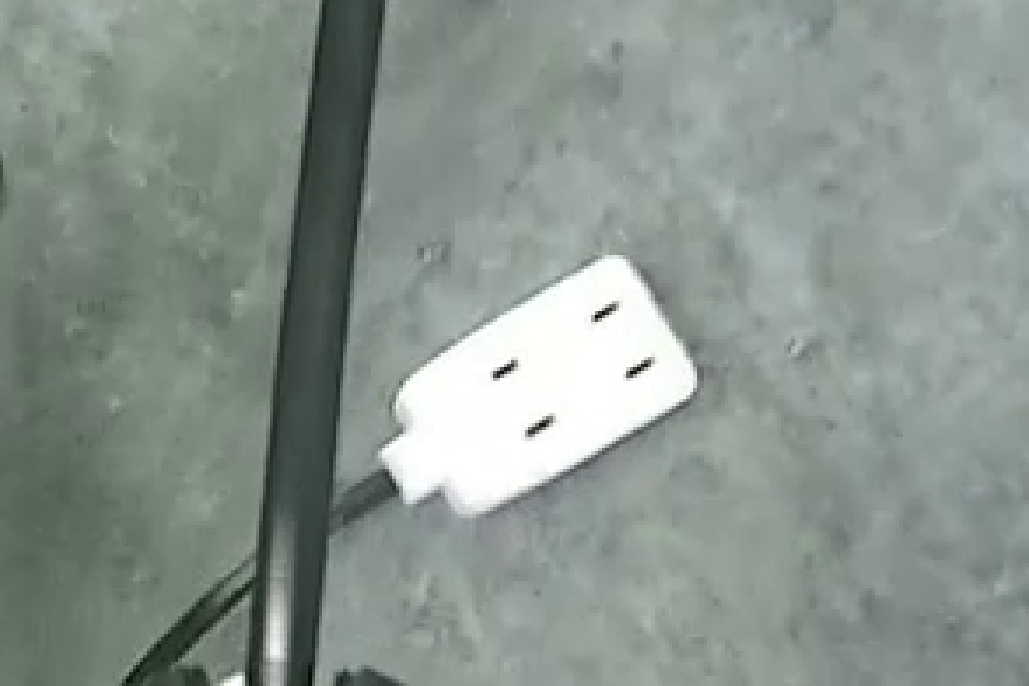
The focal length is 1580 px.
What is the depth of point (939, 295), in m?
0.313
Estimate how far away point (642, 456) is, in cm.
30.6
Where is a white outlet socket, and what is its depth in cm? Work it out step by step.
Location: (540, 386)
Edges: (390, 479), (664, 317)
Apparent span = √((664 − 390)² + (479 − 317)²) = 318 px
Actual span ≈ 5.7 cm
Distance = focal length × actual span / apparent span = 1580 × 5.7 / 318 = 28.3 cm
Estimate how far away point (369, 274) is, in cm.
30.3
